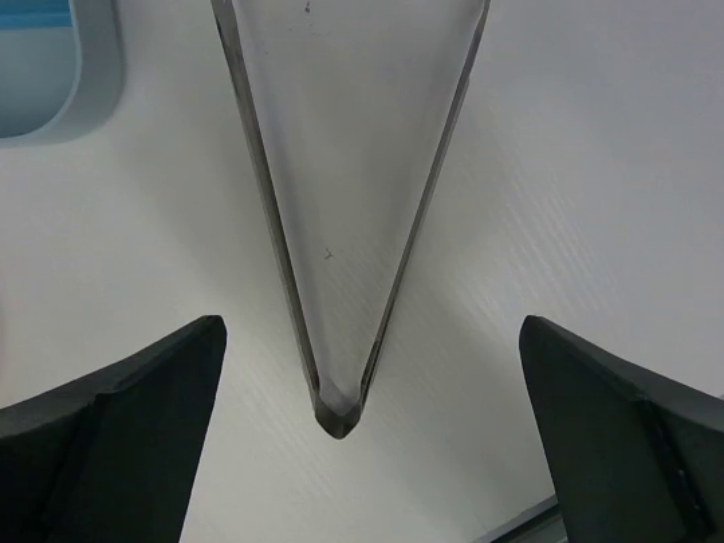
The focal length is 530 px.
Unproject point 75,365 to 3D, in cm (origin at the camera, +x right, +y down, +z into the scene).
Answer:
(-15.7, 5.1, 29.0)

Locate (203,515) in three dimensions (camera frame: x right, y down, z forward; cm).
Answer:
(-9.2, 14.1, 30.7)

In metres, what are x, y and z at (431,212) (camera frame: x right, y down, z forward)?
(0.035, -0.030, 0.268)

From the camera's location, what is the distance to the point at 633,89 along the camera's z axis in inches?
9.96

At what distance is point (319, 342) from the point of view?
0.932ft

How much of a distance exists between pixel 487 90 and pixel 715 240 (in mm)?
144

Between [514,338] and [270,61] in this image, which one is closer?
[270,61]

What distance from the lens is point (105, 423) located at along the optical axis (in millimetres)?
87

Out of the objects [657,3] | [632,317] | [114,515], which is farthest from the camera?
[632,317]

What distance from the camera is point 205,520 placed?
0.308 metres

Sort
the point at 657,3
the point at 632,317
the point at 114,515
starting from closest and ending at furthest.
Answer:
the point at 114,515 < the point at 657,3 < the point at 632,317

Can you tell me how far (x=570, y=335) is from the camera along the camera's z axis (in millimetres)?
125

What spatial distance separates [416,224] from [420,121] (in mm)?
52

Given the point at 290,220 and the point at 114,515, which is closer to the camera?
the point at 114,515

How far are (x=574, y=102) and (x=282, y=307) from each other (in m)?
0.182

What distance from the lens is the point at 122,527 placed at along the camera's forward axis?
0.308 feet

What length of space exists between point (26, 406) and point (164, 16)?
0.735ft

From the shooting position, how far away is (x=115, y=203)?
272 millimetres

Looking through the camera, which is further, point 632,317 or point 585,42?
point 632,317

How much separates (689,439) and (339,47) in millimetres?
233

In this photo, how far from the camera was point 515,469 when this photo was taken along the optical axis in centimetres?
29.6

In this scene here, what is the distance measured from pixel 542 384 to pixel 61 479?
0.106 metres

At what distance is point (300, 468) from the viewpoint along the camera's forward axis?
300 mm
